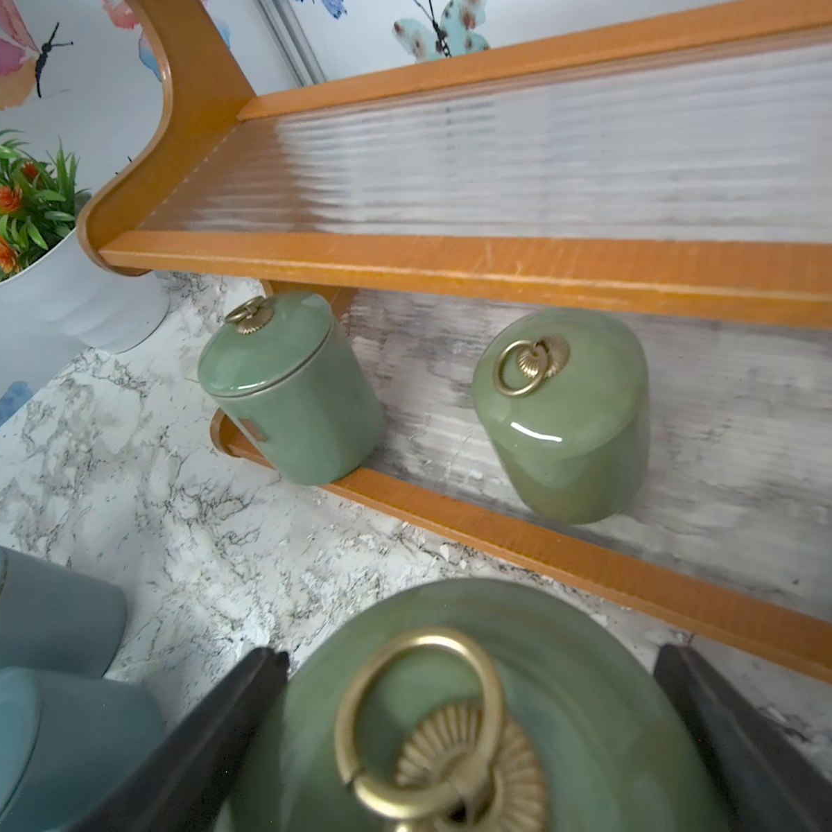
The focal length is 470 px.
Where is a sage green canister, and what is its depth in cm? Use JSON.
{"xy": [278, 365], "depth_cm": 23.6}
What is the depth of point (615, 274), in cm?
12.4
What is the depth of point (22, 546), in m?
0.40
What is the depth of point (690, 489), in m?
0.24
